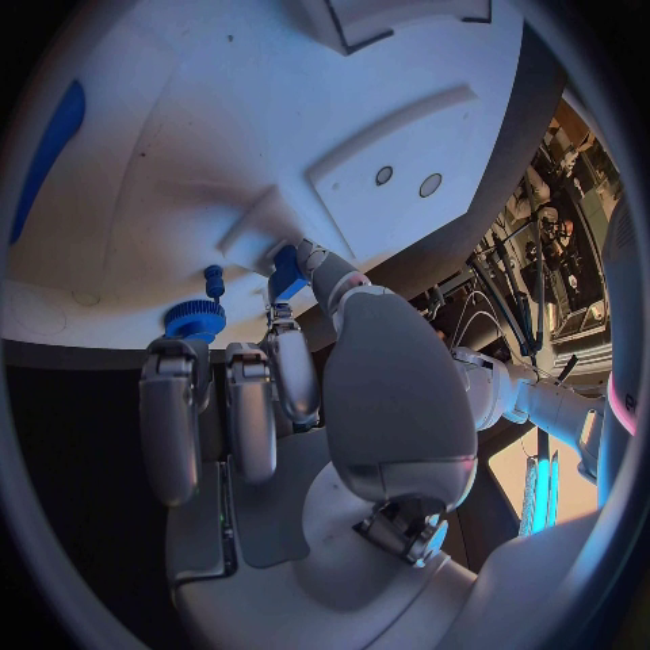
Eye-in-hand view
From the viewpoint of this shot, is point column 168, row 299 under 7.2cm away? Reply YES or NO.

NO

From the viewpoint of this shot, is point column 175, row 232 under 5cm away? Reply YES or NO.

NO

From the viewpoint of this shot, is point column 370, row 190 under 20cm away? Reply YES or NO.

YES

